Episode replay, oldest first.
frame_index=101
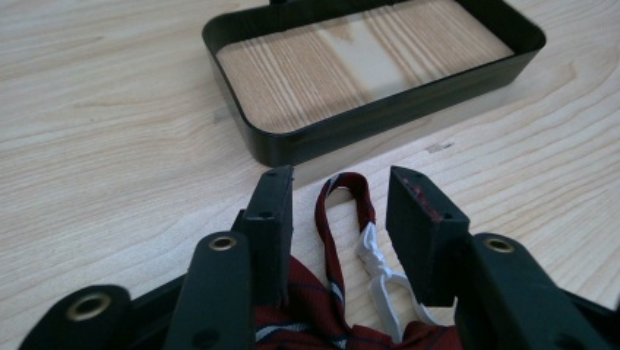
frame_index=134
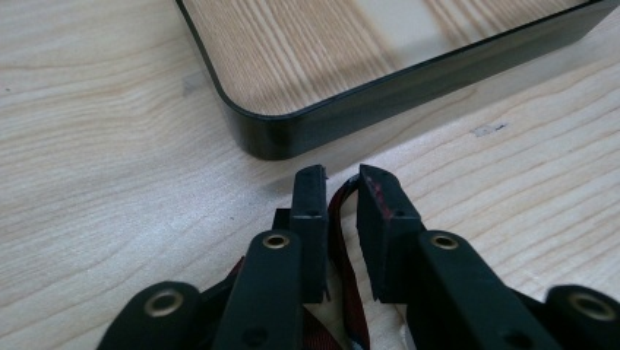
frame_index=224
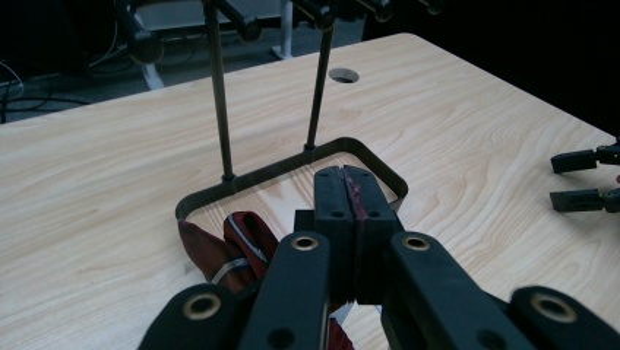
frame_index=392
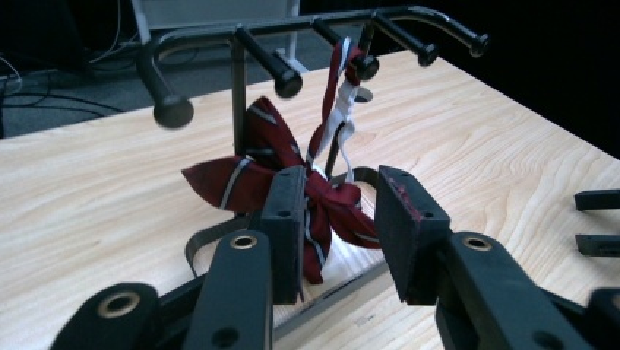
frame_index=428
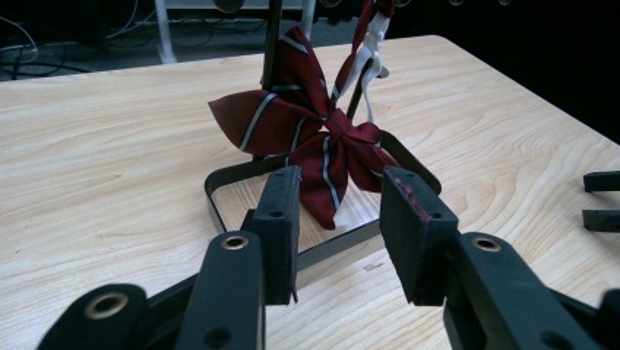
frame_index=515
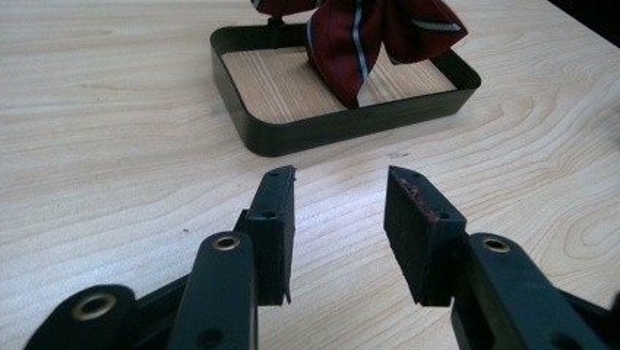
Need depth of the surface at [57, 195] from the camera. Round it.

In camera coordinates, the surface at [57, 195] has a depth of 16 cm.

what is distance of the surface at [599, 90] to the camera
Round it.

The surface at [599, 90] appears at a camera distance of 36 cm.

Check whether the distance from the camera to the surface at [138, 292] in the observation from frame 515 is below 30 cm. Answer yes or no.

yes

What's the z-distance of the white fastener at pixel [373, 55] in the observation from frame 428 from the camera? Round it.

The white fastener at pixel [373, 55] in the observation from frame 428 sits 20 cm from the camera.

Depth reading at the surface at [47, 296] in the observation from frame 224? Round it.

The range from the camera to the surface at [47, 296] in the observation from frame 224 is 23 cm.

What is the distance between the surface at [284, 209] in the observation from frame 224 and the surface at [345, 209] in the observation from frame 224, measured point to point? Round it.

The direct distance between the surface at [284, 209] in the observation from frame 224 and the surface at [345, 209] in the observation from frame 224 works out to 22 cm.

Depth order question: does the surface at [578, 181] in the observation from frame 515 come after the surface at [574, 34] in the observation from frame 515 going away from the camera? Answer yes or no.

no

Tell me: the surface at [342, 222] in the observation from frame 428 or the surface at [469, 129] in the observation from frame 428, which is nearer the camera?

Between the surface at [342, 222] in the observation from frame 428 and the surface at [469, 129] in the observation from frame 428, the one more in the foreground is the surface at [342, 222] in the observation from frame 428.

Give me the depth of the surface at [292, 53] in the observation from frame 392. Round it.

The range from the camera to the surface at [292, 53] in the observation from frame 392 is 177 cm.

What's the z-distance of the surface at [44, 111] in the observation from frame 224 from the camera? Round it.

The distance between the lens and the surface at [44, 111] in the observation from frame 224 is 136 cm.

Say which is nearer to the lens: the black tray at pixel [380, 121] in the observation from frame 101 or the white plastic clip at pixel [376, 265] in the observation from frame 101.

Of the black tray at pixel [380, 121] in the observation from frame 101 and the white plastic clip at pixel [376, 265] in the observation from frame 101, the camera is closer to the white plastic clip.

